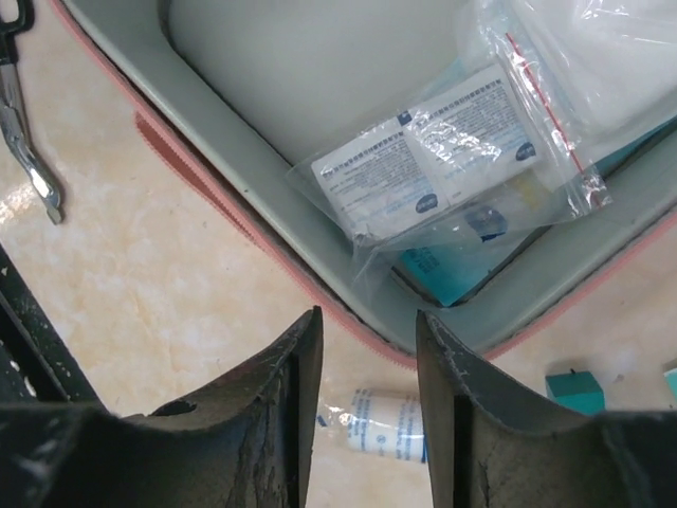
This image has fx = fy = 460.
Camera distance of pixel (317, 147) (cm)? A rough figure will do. Approximately 25 cm.
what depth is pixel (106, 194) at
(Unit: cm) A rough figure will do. Approximately 29 cm.
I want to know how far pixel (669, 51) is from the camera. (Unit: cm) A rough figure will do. Approximately 17 cm.
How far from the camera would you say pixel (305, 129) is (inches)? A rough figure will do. Approximately 10 in.
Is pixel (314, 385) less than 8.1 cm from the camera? No.
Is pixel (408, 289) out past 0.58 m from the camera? No.
